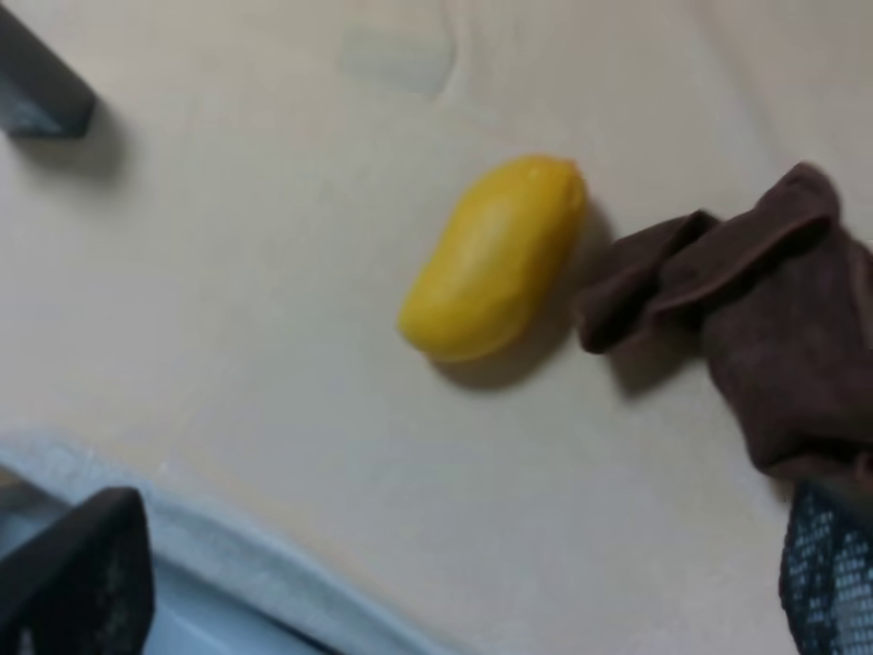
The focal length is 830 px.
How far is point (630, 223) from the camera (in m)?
0.438
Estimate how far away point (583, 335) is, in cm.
38.0
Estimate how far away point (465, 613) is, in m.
0.406
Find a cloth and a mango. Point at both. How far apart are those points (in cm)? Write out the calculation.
Cloth: pixel (771, 328), depth ≈ 36.0 cm
Mango: pixel (493, 255), depth ≈ 39.3 cm
Difference in the image plane ≈ 12.2 cm
Depth difference = 39.3 − 36.0 = 3.3 cm
Distance = √(difference in the image plane² + depth difference²) = √(12.2² + 3.3²) = 12.6 cm
